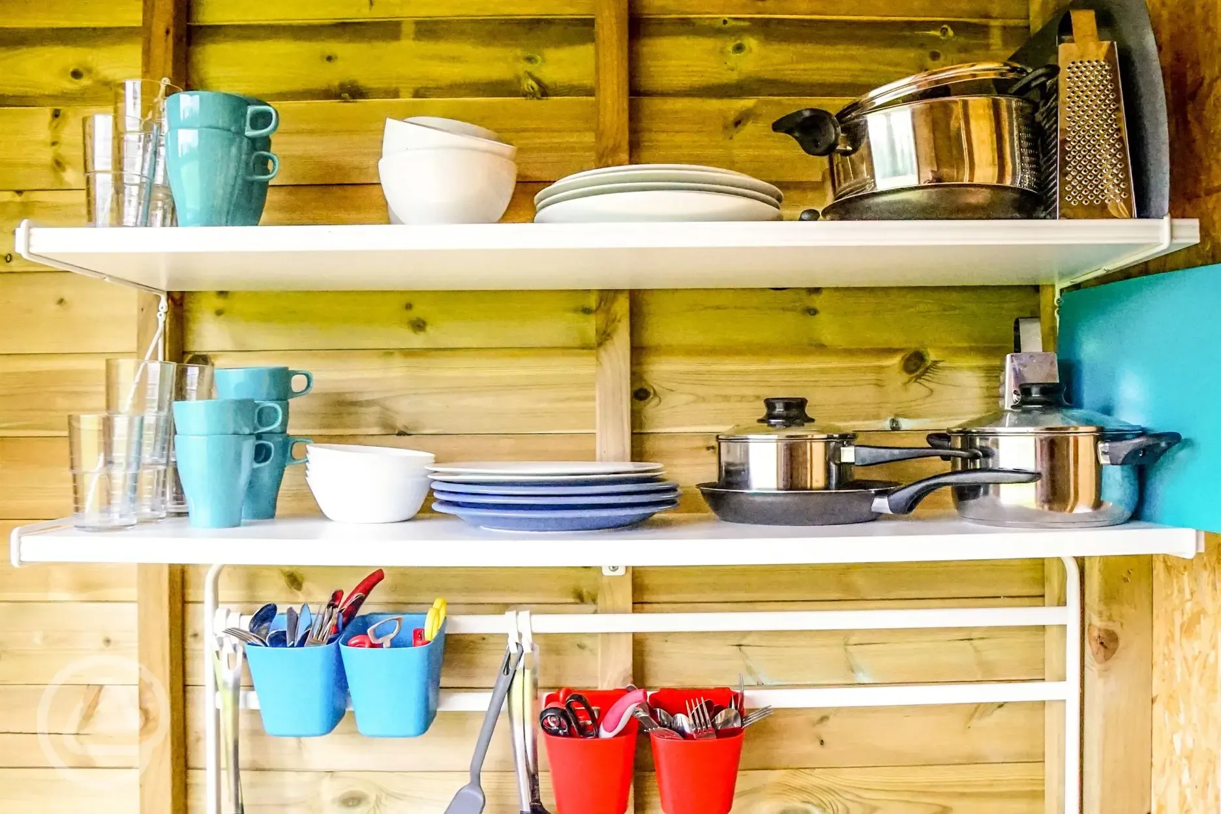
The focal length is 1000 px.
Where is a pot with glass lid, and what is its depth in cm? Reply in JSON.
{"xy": [800, 452], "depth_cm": 110.5}
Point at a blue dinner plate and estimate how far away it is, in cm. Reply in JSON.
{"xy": [554, 518], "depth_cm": 107.4}
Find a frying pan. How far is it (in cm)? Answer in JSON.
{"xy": [840, 501], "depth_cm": 111.2}
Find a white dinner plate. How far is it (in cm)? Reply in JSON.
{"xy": [657, 208], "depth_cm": 107.6}
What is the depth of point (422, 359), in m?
1.350
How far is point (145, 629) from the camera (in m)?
1.315
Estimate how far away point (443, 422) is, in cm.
134.6
